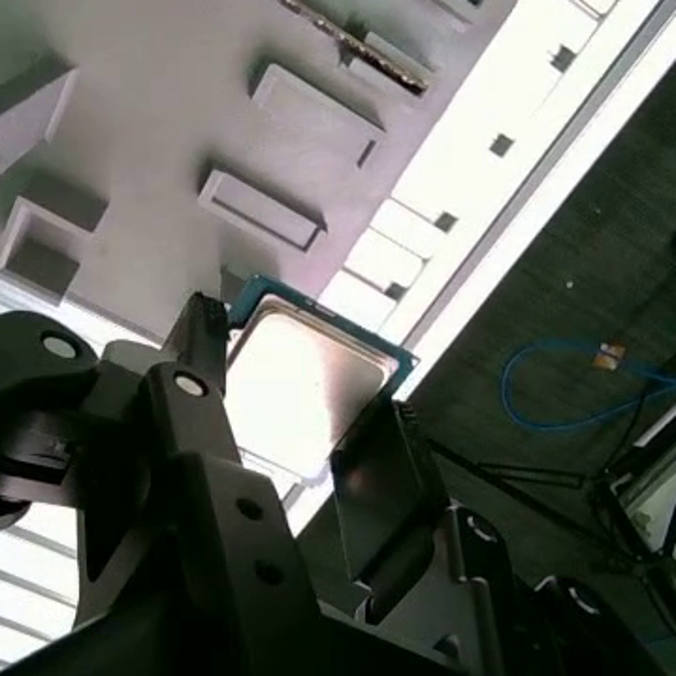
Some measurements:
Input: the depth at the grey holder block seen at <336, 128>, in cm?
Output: 30.9 cm.
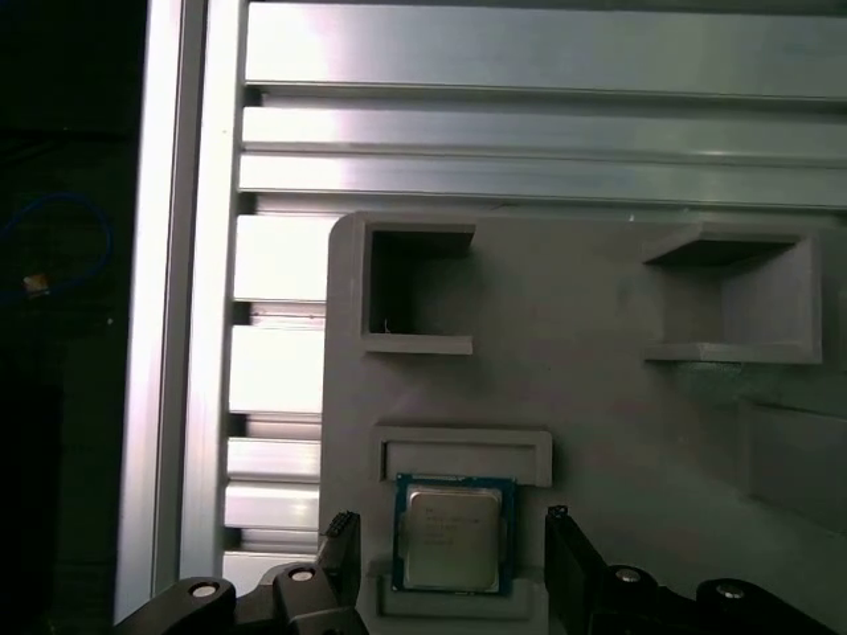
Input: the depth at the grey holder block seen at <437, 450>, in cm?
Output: 16.9 cm.
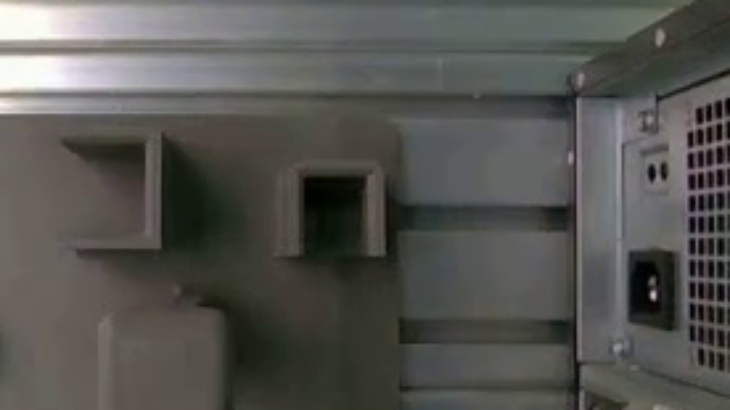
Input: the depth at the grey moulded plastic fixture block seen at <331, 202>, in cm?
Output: 35.3 cm.
